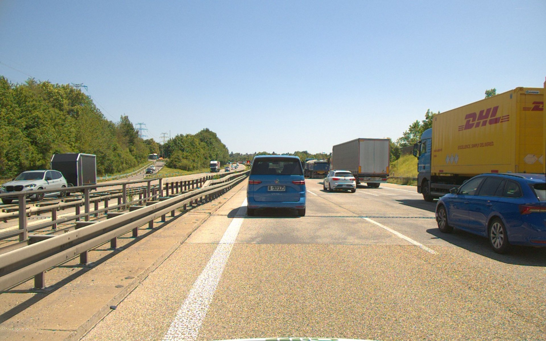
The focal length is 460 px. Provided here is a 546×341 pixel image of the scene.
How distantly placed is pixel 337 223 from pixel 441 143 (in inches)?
412

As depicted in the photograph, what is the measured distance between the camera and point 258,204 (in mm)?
13744

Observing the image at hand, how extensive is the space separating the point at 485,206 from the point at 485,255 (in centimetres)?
139

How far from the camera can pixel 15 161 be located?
53.8 meters

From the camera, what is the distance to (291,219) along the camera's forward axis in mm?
13142

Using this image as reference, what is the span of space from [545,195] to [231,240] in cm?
576

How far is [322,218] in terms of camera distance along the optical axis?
1360 centimetres

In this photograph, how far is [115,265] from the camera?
659 cm

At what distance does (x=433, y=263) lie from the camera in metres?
7.48

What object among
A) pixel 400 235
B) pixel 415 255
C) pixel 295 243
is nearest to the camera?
pixel 415 255

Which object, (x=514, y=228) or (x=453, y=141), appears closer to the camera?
(x=514, y=228)

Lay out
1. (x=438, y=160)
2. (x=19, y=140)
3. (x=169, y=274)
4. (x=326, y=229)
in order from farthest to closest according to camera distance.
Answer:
1. (x=19, y=140)
2. (x=438, y=160)
3. (x=326, y=229)
4. (x=169, y=274)

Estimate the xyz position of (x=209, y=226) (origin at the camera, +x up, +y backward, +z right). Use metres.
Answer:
(-1.41, -11.59, -1.72)

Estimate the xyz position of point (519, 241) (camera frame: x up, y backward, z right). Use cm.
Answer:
(-121, -796, 421)

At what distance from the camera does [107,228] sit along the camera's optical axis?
6.60 metres

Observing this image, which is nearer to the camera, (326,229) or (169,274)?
(169,274)

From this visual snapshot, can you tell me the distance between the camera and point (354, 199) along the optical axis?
22.3m

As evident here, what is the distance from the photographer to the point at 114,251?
302 inches

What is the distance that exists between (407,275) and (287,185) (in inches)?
294

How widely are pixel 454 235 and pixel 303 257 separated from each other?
4.50 m

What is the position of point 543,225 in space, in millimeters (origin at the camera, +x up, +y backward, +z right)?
(-889, -7468, 4331)

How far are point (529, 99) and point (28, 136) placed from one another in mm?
60623

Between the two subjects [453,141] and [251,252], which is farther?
[453,141]
